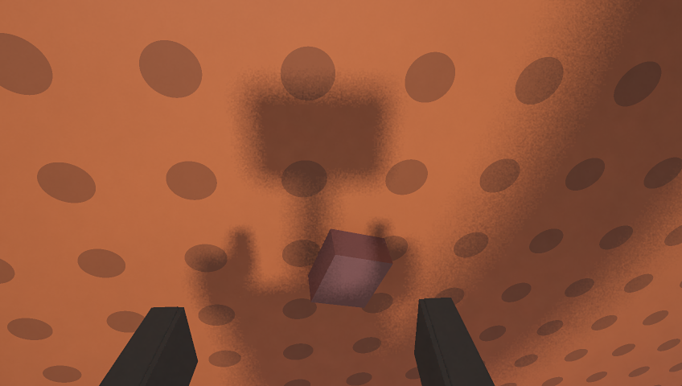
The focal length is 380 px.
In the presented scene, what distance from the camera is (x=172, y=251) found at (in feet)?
0.714

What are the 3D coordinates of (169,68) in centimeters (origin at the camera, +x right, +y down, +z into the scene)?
(-7.1, -5.1, 15.6)

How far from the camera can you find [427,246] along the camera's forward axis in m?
0.249

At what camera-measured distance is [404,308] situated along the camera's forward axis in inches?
11.36

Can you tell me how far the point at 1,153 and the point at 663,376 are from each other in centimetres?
66.3

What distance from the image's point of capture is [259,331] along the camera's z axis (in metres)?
0.279

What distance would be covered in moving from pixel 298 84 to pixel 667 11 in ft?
0.564

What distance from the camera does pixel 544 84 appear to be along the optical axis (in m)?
0.187

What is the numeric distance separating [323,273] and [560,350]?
29.5cm

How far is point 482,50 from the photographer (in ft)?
0.563

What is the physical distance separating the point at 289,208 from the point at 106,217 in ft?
0.308

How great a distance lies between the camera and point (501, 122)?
0.197 meters

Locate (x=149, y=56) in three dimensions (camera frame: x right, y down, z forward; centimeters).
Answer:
(-7.7, -5.5, 15.2)

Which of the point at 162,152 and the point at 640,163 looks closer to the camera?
the point at 162,152

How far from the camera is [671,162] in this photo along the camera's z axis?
235 mm

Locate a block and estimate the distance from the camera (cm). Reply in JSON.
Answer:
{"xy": [348, 268], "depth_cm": 21.8}

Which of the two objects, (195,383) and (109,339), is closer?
(109,339)
